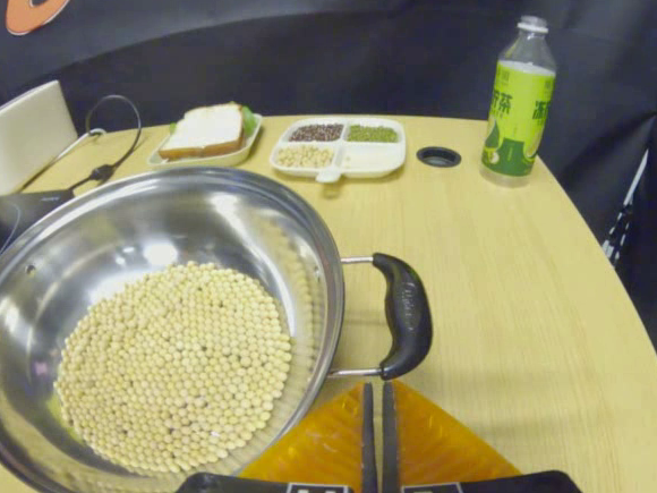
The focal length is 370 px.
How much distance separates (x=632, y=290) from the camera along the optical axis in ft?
2.114

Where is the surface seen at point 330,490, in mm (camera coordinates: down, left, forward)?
(63, 2, 66)

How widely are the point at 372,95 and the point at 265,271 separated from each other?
0.532m

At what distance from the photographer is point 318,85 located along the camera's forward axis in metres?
0.631

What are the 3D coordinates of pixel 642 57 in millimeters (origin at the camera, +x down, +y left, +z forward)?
(-444, -617, 427)

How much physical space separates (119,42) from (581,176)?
1.056 metres

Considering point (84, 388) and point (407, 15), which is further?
point (407, 15)

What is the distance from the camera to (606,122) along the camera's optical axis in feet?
1.823

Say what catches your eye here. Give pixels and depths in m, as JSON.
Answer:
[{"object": "round stainless-steel pot", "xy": [143, 328], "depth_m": 0.232}, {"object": "white divided tray", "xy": [339, 145], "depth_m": 0.433}, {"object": "sandwich", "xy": [205, 135], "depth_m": 0.450}, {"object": "green-labelled bottle", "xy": [519, 100], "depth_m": 0.299}]

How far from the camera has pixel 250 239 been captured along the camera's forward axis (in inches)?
10.13

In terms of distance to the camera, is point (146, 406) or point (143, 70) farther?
point (143, 70)

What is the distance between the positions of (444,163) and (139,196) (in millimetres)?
333

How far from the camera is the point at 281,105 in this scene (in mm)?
664

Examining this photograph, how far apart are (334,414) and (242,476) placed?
4.5 cm

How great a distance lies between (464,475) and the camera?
2.94 inches

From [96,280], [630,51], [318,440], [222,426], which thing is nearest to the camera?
[318,440]

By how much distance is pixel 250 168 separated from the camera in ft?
1.439

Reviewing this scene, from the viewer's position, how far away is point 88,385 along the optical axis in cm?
19.2
